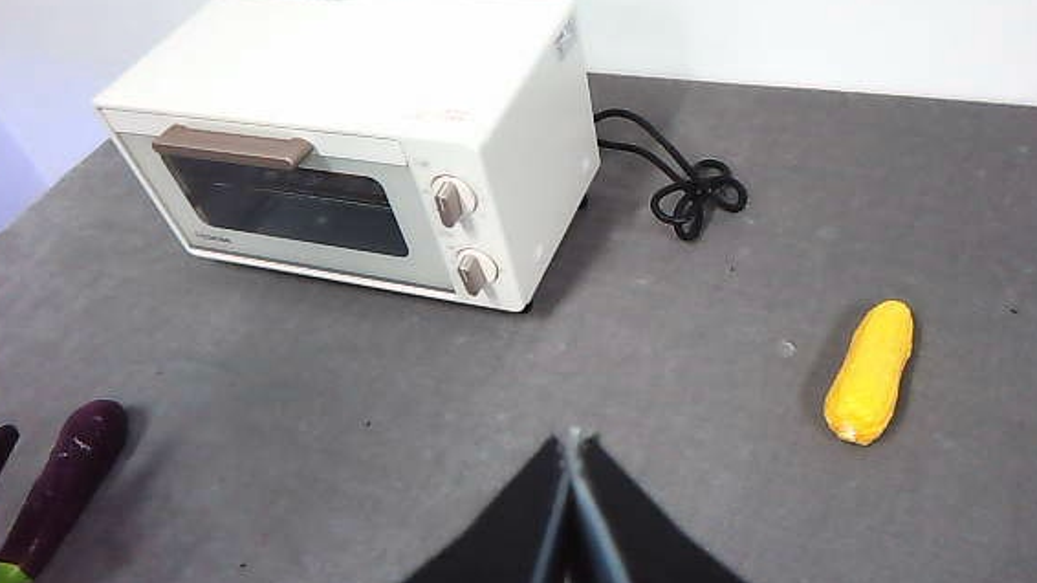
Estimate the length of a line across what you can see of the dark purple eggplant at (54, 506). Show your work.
Actual span ≈ 3.8 cm
Opposite edges: (31, 492), (76, 520)
Span in the image = √((76 - 31)² + (520 - 492)²) = 53 px
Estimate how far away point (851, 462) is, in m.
0.595
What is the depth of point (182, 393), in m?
0.724
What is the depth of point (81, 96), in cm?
136.5
